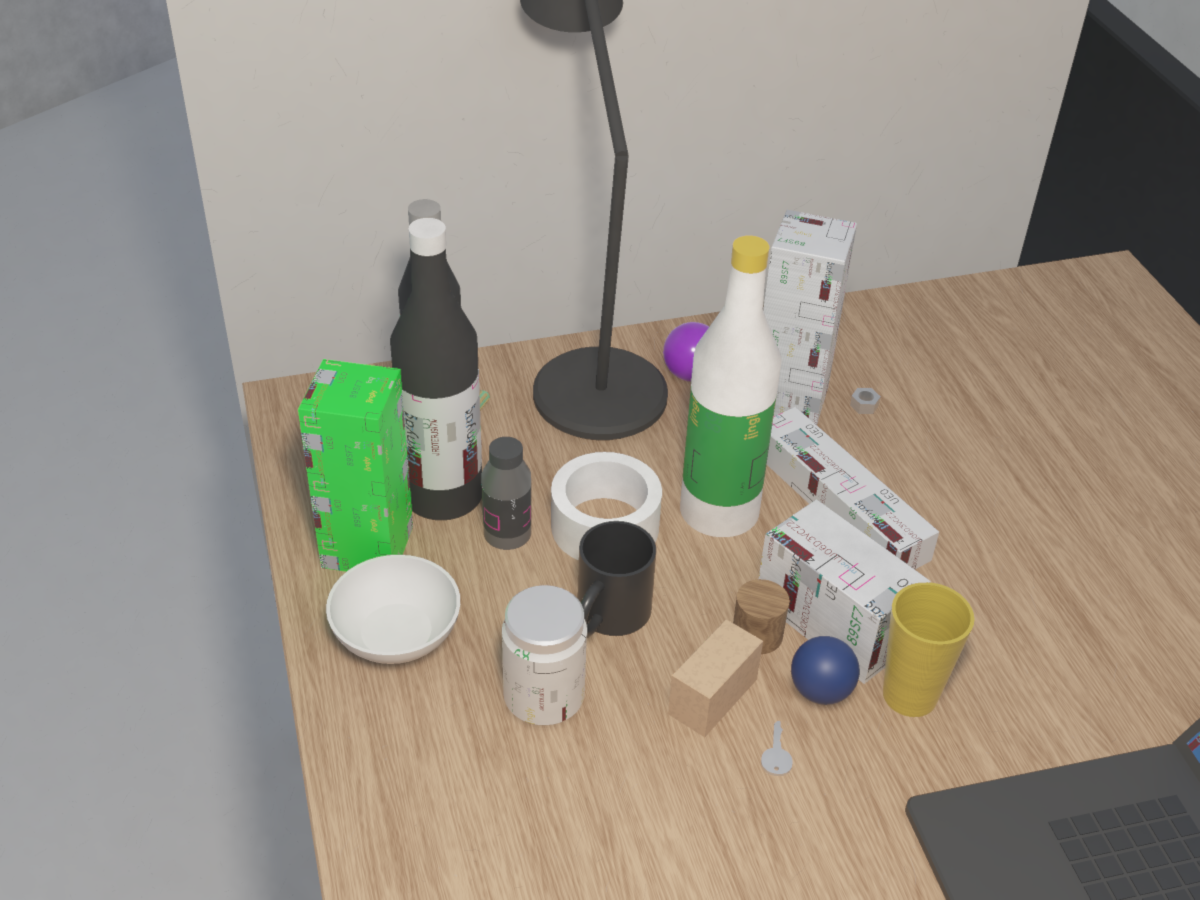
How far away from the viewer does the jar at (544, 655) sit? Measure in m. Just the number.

1.13

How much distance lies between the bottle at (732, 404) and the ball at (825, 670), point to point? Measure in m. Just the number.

0.24

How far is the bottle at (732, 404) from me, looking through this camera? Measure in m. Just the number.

1.24

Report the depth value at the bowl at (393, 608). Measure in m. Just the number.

1.27

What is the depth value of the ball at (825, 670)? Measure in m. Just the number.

1.18

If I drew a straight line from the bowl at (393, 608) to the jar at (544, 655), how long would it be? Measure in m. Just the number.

0.20

